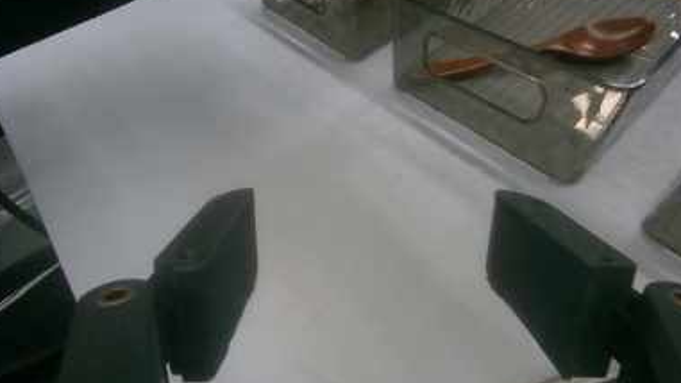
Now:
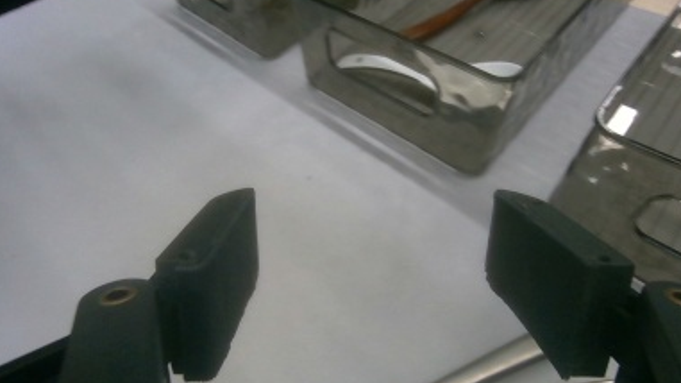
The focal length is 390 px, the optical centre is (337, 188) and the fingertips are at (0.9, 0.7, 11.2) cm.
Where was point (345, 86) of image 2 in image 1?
[436, 89]
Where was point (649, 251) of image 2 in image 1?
out of view
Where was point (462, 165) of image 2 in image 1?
[555, 173]
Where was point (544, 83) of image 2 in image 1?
[649, 94]
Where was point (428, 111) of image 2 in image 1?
[526, 118]
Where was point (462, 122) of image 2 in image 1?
[562, 130]
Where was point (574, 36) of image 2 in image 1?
out of view
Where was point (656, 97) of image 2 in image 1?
out of view
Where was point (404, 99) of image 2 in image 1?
[502, 104]
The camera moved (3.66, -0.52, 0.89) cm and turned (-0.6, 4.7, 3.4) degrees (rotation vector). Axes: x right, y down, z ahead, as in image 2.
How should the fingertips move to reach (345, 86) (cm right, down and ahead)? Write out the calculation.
Same point in image 1: (436, 89)
Lens distortion: small
Corrected for the turn = (436, 89) rotated by (0.6, -4.7, -3.4) degrees = (397, 82)
Parallax in x = 397 - 345 = 52 px
Pixels from centre = 397 - 337 = 60 px
Depth = (focal length · move right - pixels from centre · move ahead) / parallax = (390 · 3.66 - 60 · 0.89) / 52 = (1427.4 - 53.4) / 52 = 1374 / 52 = 26.4 cm
Right of the camera = (x - centre x) · depth / focal length = (345 - 337) · 26.4 / 390 = 0.5 cm
Down from the camera = (y - centre y) · depth / focal length = (86 - 188) · 26.4 / 390 = -6.9 cm
From the fingertips = (right, down, depth) - fingertips = (0.5, -6.9, 26.4) - (0.9, 0.7, 11.2) = (-0.4, -7.6, 15.2) cm
Between the fingers? no
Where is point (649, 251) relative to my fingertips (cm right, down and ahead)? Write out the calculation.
Same point in image 1: out of view, so can't triangulate
Depth by eye ≈ 17.7 cm
Right of the camera = (x - centre x) · depth / focal length = (649 - 337) · 17.7 / 390 = 14.2 cm
Down from the camera = (y - centre y) · depth / focal length = (251 - 188) · 17.7 / 390 = 2.9 cm
From the fingertips = (right, down, depth) - fingertips = (14.2, 2.9, 17.7) - (0.9, 0.7, 11.2) = (13.3, 2.2, 6.5) cm
Between the fingers? no
